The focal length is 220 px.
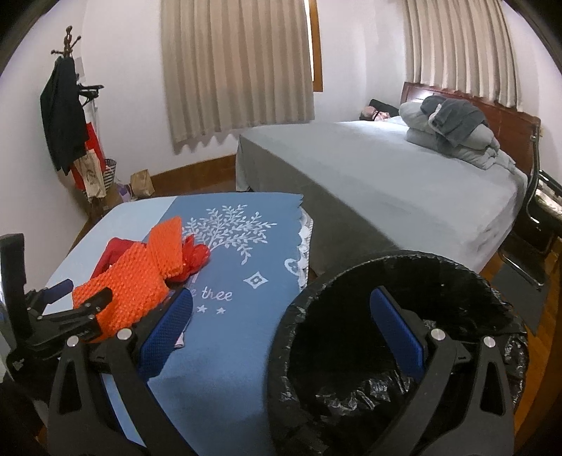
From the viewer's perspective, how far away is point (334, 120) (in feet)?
7.82

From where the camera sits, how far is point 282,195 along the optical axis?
1.626ft

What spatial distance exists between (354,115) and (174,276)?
2.91 meters

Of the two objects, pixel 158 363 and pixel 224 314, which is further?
pixel 224 314

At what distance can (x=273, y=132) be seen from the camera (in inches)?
53.73

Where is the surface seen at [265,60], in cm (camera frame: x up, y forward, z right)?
(167.7, 162.8, -17.3)

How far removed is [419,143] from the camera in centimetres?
119.5

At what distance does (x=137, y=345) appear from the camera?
6.4 centimetres

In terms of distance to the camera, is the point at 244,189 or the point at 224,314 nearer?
the point at 224,314

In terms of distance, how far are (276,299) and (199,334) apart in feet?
0.35

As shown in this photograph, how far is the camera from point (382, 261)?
0.28 m

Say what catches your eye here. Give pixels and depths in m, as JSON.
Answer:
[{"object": "black-lined trash bin", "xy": [456, 280], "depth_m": 0.238}]

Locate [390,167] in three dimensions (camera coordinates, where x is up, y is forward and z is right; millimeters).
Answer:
(254, 760, 433)

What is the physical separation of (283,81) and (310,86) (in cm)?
31.1

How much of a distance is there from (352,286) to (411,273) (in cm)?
9.8

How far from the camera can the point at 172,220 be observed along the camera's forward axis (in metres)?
0.32

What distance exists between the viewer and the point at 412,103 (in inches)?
44.91

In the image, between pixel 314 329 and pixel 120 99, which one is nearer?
pixel 314 329
